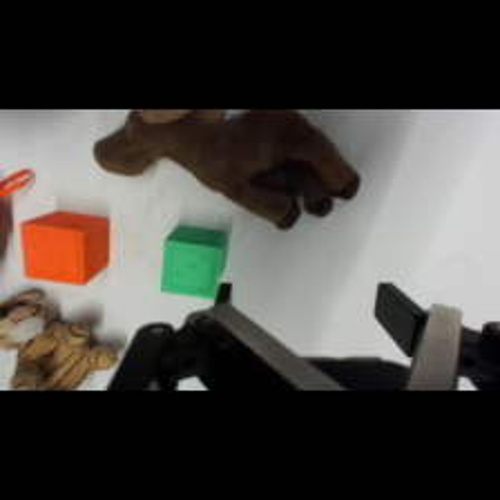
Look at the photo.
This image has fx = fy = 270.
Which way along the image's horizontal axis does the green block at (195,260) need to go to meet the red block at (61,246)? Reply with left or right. left
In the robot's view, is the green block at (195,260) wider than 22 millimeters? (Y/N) Y
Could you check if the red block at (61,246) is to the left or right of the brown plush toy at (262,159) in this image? left
